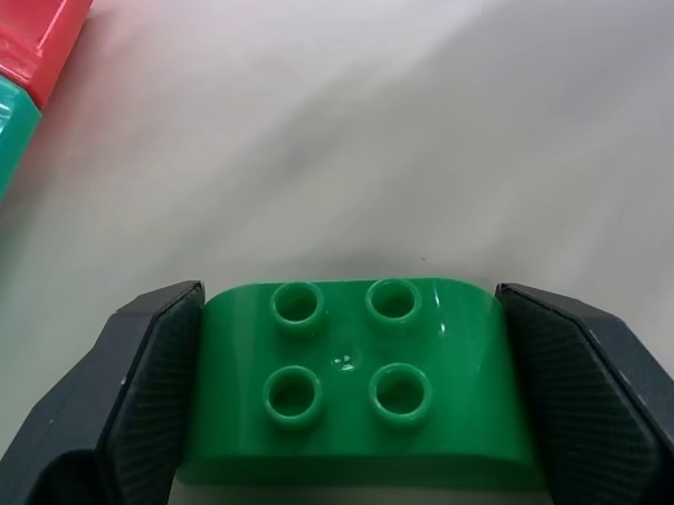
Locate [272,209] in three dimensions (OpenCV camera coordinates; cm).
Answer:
(-1.7, -1.1, 13.2)

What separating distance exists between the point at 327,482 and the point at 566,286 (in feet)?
0.22

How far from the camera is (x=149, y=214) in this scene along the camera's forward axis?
0.13m

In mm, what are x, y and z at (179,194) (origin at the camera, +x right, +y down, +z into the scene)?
(-42, -16, 135)

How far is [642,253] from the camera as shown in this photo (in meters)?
0.12

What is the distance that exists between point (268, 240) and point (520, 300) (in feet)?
0.20

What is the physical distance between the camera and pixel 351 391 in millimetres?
77

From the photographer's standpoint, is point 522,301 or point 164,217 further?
point 164,217

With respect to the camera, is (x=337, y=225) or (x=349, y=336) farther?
(x=337, y=225)

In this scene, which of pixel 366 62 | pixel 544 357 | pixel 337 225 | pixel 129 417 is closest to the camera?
pixel 129 417

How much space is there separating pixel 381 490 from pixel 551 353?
38 millimetres

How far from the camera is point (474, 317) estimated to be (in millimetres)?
84

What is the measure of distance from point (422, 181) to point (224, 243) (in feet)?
0.18

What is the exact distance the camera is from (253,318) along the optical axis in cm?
8.5

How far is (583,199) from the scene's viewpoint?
0.13 m

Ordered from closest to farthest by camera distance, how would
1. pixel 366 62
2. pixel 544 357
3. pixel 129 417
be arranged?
1. pixel 129 417
2. pixel 544 357
3. pixel 366 62

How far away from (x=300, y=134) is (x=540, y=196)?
0.07 m

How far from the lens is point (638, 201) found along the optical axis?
12.7 cm

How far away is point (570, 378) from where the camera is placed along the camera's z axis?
7.4 centimetres

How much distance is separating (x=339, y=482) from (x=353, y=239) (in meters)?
0.06

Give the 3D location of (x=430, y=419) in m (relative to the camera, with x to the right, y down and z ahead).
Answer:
(0.013, 0.024, 0.073)

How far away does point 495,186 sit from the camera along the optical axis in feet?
0.44
